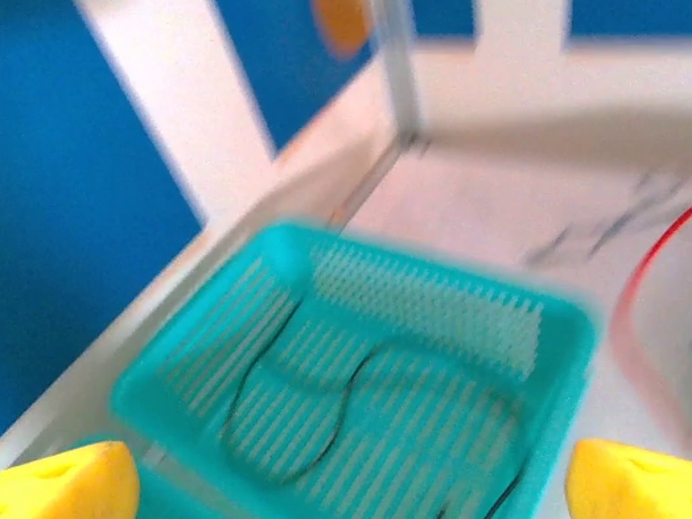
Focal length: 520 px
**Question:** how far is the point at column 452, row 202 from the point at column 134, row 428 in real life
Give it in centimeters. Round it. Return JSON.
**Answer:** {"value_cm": 46}

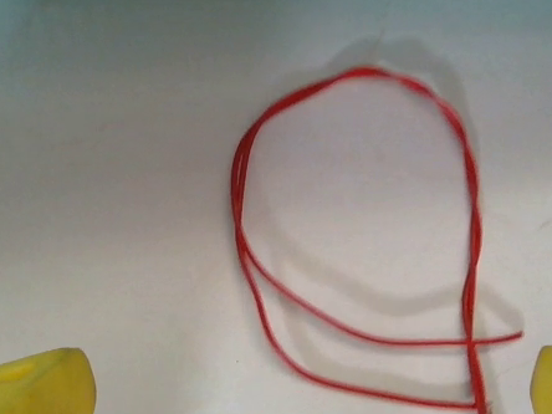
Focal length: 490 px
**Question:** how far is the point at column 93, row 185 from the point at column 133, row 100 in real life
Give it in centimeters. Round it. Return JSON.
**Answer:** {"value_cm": 5}

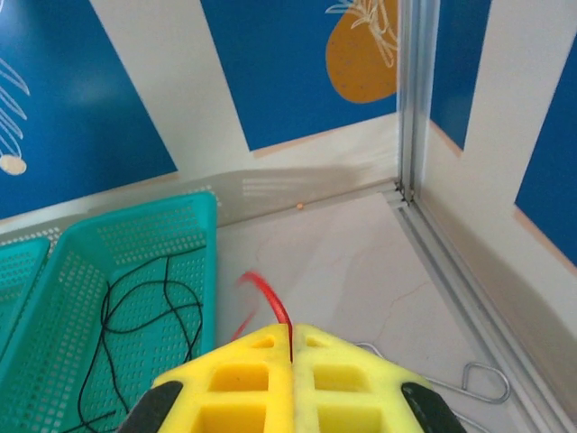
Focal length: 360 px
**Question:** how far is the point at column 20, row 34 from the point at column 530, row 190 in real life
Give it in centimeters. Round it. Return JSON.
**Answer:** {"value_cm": 61}

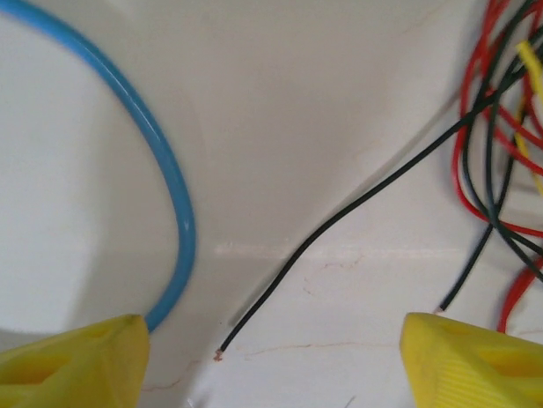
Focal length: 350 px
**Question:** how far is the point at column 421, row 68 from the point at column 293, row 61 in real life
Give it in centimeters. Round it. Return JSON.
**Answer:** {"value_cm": 6}

